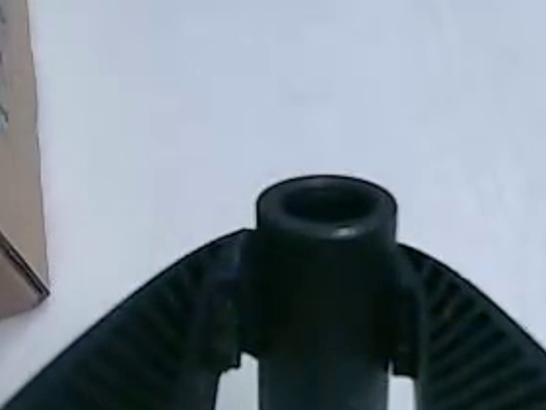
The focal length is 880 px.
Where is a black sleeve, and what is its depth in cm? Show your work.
Location: (323, 352)
Endpoints: (243, 334), (417, 302)
Size in the image = √((417 - 243)² + (334 - 302)²) = 177 px
Real size ≈ 2.5 cm
Depth = focal length × real size / size in the image = 880 × 2.5 / 177 = 12.4 cm
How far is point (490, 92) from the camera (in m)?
0.241
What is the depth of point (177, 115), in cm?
25.7
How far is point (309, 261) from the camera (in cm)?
11.7
